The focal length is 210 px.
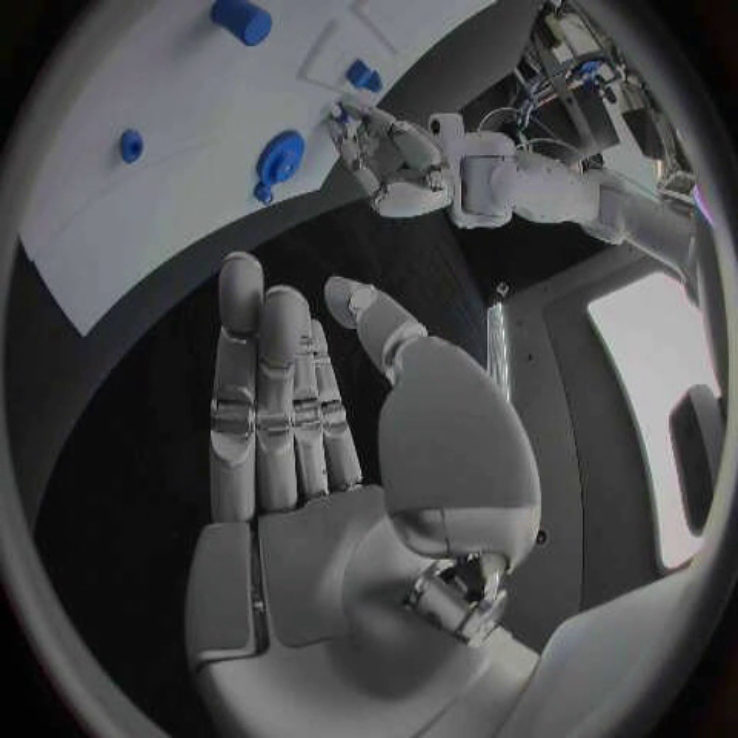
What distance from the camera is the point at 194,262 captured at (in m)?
0.219

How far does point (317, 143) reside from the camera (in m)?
0.212

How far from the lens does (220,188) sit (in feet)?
0.494

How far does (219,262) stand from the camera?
269mm

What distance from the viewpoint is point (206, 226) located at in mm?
174

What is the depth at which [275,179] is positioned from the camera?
18.7cm

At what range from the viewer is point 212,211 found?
0.166 m

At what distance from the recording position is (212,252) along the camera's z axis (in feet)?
0.804

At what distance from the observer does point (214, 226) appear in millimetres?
185

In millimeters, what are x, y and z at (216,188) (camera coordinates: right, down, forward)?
(-148, -146, 145)
